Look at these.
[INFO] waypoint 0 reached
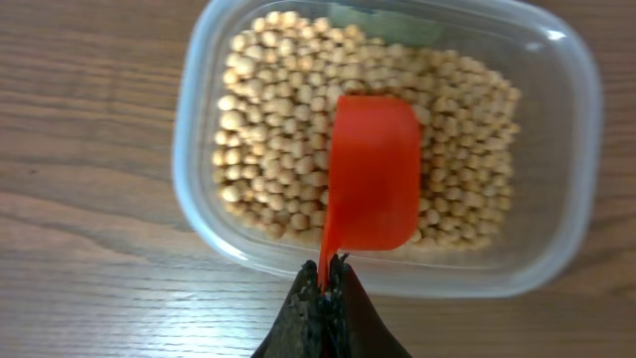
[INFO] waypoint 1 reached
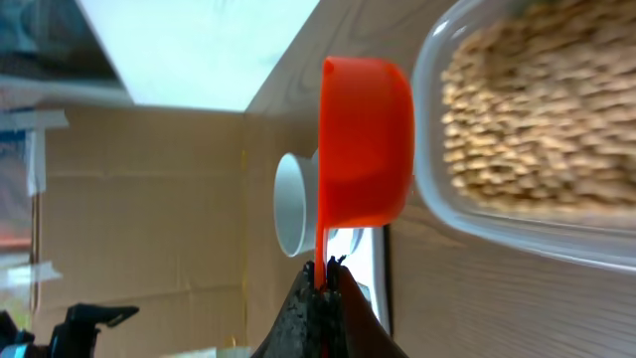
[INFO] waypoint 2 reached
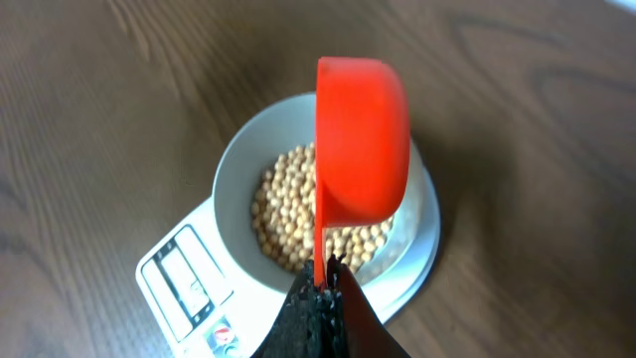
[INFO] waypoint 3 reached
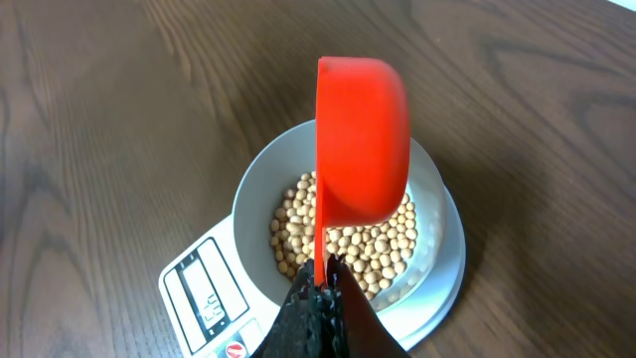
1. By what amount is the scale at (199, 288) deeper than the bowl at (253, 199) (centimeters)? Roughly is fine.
Approximately 4cm.
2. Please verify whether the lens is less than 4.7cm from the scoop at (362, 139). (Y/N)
N
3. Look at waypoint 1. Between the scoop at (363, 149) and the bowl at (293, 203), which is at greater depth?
The bowl is farther.
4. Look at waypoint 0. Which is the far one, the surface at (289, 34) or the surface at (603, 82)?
I'd go with the surface at (603, 82).
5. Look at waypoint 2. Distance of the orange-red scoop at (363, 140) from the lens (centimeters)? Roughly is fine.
Around 9cm.
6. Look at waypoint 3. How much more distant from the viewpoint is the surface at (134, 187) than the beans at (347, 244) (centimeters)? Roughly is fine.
It's 13cm deeper.
